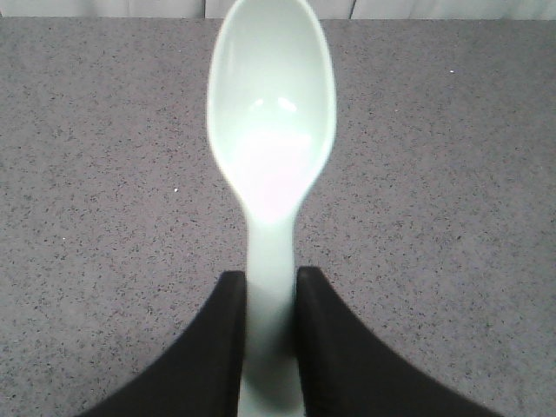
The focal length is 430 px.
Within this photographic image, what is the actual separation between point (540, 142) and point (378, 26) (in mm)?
291

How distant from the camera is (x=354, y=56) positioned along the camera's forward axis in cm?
62.5

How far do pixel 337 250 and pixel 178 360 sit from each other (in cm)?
37.6

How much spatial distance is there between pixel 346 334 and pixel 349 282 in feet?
1.140

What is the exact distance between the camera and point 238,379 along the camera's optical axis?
96 mm

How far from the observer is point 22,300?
1.230 feet

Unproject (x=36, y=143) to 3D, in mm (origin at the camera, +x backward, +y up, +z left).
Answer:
(-470, 51, 251)

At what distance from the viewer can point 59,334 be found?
362 mm

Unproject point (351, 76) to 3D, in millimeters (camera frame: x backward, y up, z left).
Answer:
(-599, 161, -118)

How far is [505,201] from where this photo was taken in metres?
0.500

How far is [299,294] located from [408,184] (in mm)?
424

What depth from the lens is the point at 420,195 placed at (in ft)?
1.610

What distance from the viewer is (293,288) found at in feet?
0.394

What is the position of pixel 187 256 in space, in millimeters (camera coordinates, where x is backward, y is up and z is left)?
(-414, -64, 77)

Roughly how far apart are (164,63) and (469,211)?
42.0 centimetres

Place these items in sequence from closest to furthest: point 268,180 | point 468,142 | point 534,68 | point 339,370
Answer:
point 339,370
point 268,180
point 468,142
point 534,68

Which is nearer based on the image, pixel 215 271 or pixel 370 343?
pixel 370 343

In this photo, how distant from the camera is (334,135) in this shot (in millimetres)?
529

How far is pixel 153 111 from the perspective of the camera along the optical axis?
51.6 centimetres

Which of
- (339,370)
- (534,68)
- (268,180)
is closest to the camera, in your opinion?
(339,370)

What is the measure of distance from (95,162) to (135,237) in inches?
4.14

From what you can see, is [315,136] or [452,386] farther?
[452,386]

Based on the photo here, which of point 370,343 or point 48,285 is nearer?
point 370,343
